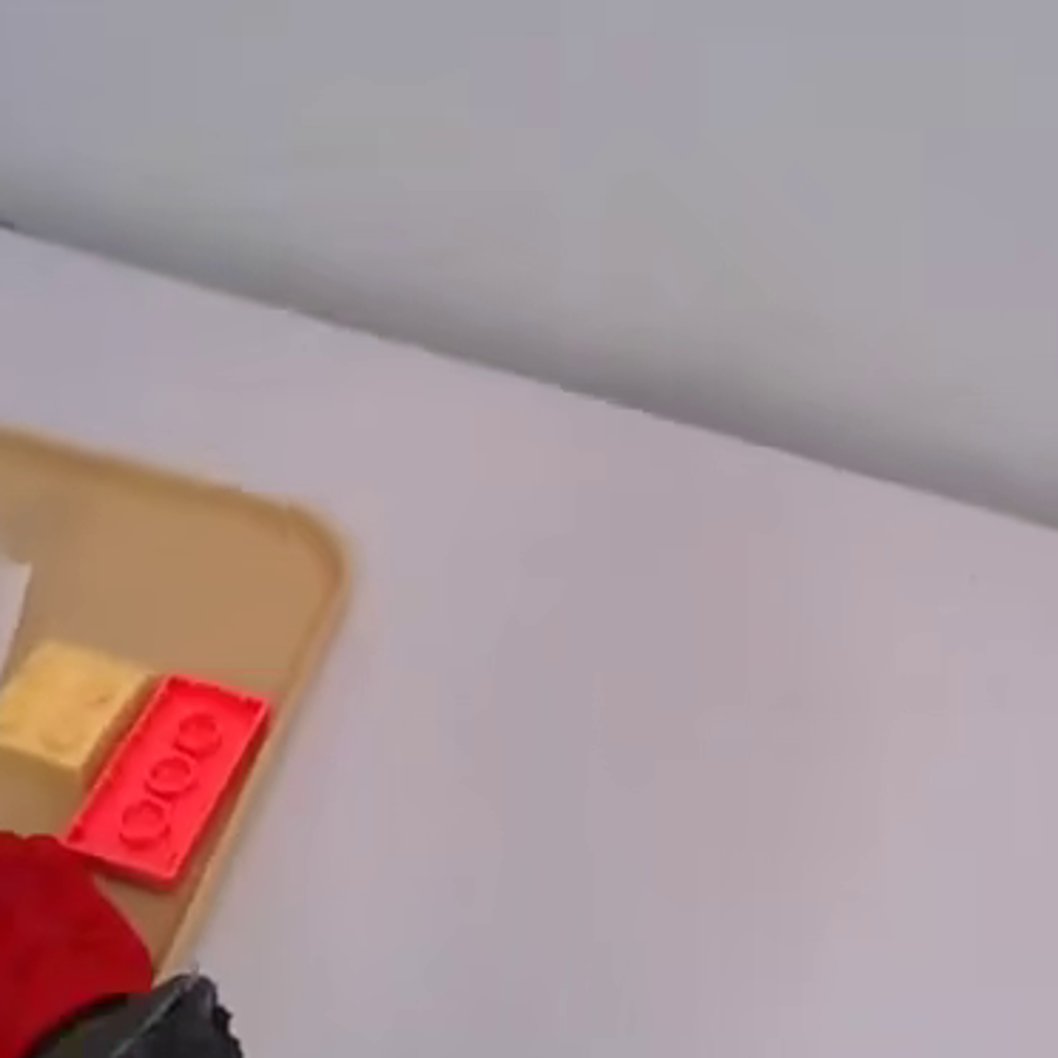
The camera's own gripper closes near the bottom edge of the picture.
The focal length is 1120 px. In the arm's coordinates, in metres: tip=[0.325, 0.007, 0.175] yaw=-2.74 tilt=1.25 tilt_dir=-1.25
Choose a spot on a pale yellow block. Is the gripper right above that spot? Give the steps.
Pale yellow block: at (69, 709)
Spot straight below the gripper: below the image
Error right in the image ≈ -0.134 m
Error up in the image ≈ 0.165 m
Image right, in the arm's axes = (cos(yaw), sin(yaw)) = (cos(-2.74), sin(-2.74)) = (-0.920, -0.391)
Image up, in the arm's axes = (-sin(yaw), cos(yaw)) = (0.391, -0.920)
Move = error right · image right + error up · image up = -0.134 · (-0.920, -0.391) + 0.165 · (0.391, -0.920) = (0.188, -0.099) m
Target = tip + move = (0.325, 0.007) + (0.188, -0.099) = (0.513, -0.092) m
Length of the move = √(0.188² + (-0.099)²) = 0.212 m
Lined up (within 0.02 m)? 0.212 ≥ 0.02, so no
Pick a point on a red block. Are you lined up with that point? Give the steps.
Red block: at (172, 780)
Spot straight below the gripper: below the image
Error right in the image ≈ -0.105 m
Error up in the image ≈ 0.153 m
Image right, in the arm's axes = (cos(yaw), sin(yaw)) = (cos(-2.74), sin(-2.74)) = (-0.920, -0.391)
Image up, in the arm's axes = (-sin(yaw), cos(yaw)) = (0.391, -0.920)
Move = error right · image right + error up · image up = -0.105 · (-0.920, -0.391) + 0.153 · (0.391, -0.920) = (0.156, -0.100) m
Target = tip + move = (0.325, 0.007) + (0.156, -0.100) = (0.481, -0.093) m
Length of the move = √(0.156² + (-0.100)²) = 0.185 m
Lined up (within 0.02 m)? 0.185 ≥ 0.02, so no
